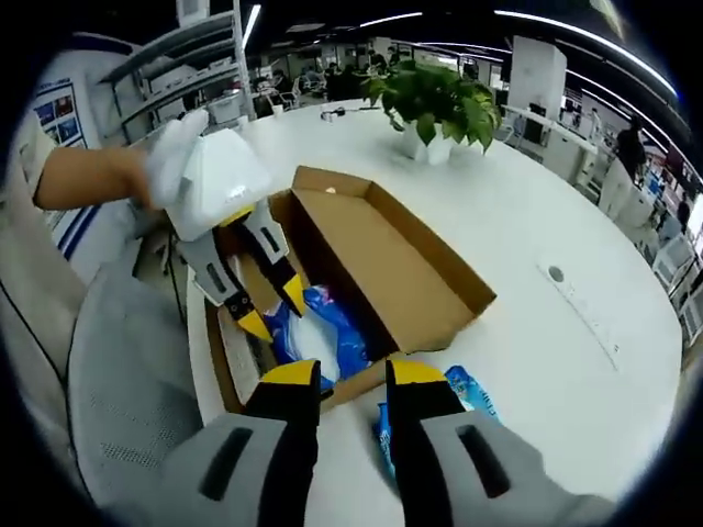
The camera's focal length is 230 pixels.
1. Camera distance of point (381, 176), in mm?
It's 536 millimetres away.
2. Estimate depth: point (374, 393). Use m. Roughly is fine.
About 0.22 metres.
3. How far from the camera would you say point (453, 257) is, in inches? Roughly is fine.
12 inches or so.
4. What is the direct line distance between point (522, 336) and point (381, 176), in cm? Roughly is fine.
About 46 centimetres.
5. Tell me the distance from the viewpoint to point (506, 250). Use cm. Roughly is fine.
Looks like 35 centimetres.
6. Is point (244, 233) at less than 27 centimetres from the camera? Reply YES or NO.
YES
